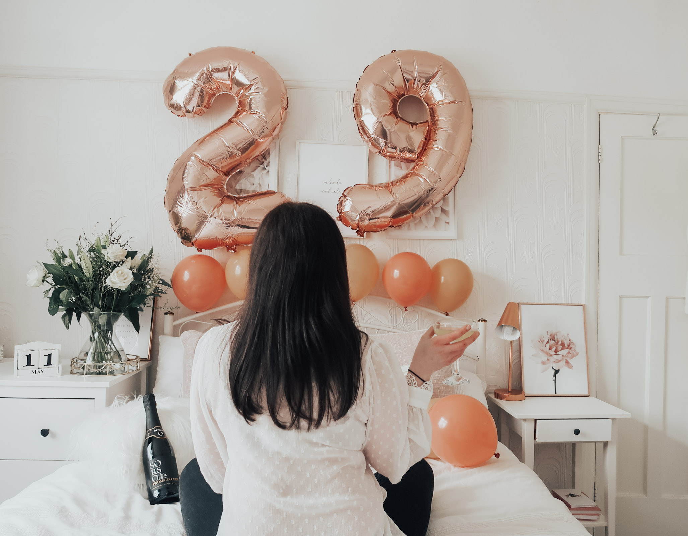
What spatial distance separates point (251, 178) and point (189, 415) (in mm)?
1090

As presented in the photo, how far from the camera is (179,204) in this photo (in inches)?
74.7

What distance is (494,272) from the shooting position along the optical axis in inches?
84.7

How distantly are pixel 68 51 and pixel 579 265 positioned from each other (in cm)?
261

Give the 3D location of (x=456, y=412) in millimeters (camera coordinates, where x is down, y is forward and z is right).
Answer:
(464, 1453, 361)

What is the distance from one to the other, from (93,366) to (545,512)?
1642 millimetres

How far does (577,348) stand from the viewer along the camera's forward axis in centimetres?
212

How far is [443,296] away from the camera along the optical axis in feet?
6.44

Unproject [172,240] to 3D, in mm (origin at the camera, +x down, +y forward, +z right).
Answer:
(-127, 2100, -798)

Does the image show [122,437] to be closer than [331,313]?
No

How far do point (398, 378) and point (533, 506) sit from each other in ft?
2.31

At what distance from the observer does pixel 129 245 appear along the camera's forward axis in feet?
6.82

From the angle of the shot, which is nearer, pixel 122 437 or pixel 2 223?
pixel 122 437

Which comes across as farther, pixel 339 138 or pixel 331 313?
pixel 339 138

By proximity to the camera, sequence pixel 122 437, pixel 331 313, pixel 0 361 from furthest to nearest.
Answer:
pixel 0 361
pixel 122 437
pixel 331 313

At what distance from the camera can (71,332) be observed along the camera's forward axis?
6.82 ft

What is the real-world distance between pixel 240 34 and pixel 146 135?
65 cm

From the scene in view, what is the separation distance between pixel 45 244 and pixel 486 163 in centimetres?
209

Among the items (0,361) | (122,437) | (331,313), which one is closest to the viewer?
(331,313)

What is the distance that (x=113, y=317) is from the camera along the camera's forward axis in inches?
70.6

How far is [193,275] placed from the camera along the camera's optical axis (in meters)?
1.89

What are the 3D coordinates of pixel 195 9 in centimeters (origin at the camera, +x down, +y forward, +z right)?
(-121, 212, -70)

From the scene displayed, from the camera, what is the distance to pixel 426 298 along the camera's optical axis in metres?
2.13
